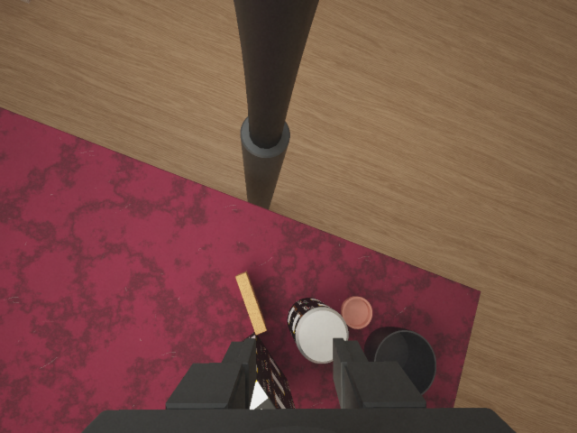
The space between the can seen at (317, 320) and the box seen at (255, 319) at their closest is 0.037 m.
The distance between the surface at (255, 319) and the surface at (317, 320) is 0.097 m.
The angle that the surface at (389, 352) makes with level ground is 0°.
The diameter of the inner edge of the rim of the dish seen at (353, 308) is 0.046 m.
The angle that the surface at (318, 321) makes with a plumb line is 90°.
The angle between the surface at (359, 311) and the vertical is 90°.
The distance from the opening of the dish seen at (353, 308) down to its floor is 0.010 m.
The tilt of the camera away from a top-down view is 11°.
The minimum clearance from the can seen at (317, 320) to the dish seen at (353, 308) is 0.020 m.
